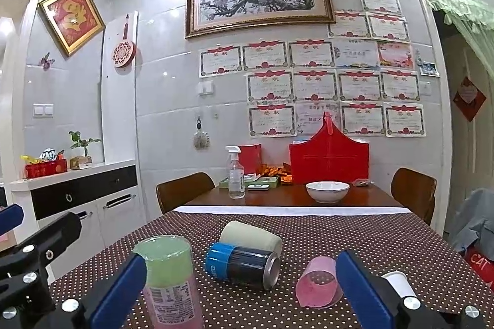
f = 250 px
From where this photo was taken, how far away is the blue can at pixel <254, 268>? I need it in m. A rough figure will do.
Approximately 0.36 m
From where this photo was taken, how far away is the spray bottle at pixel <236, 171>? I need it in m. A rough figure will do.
Approximately 1.02 m
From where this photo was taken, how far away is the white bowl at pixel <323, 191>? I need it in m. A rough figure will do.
Approximately 0.83 m
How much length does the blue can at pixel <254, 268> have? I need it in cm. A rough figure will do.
Approximately 12 cm
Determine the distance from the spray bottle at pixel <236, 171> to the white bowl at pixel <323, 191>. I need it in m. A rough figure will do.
Approximately 0.37 m
